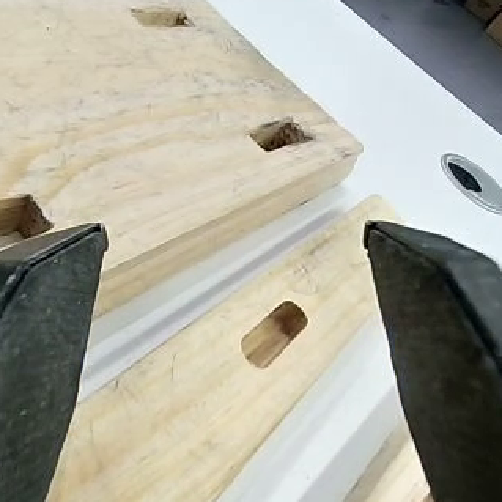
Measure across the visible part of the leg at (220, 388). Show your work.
Physical size ≈ 3.6 cm
Opposite edges: (166, 343), (271, 431)
Size in the image = √((271 - 166)² + (431 - 343)²) = 137 px
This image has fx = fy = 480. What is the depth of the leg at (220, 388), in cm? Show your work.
Distance = focal length × physical size / size in the image = 480 × 3.6 / 137 = 12.6 cm
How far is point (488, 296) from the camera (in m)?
0.066
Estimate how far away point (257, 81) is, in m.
0.235
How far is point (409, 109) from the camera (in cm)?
37.8
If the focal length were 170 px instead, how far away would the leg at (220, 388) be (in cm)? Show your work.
Distance = focal length × physical size / size in the image = 170 × 3.6 / 137 = 4.5 cm
